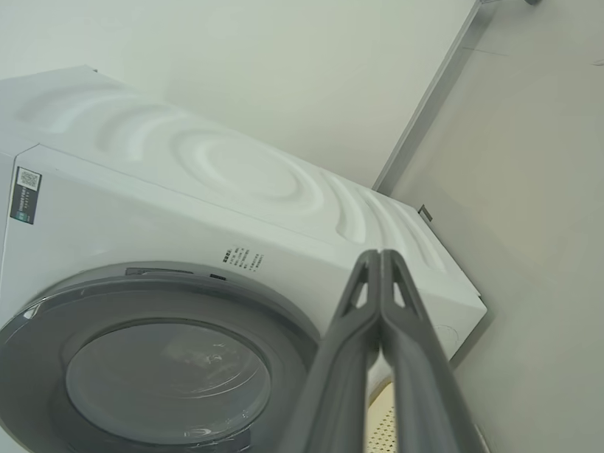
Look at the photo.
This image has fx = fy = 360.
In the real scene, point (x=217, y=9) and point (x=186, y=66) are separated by 15 centimeters, point to point.
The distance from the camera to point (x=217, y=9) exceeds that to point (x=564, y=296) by 48 centimeters.
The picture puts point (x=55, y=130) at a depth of 51 centimeters.
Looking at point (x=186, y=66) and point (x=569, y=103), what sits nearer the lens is point (x=569, y=103).
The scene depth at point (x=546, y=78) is 66 centimeters.
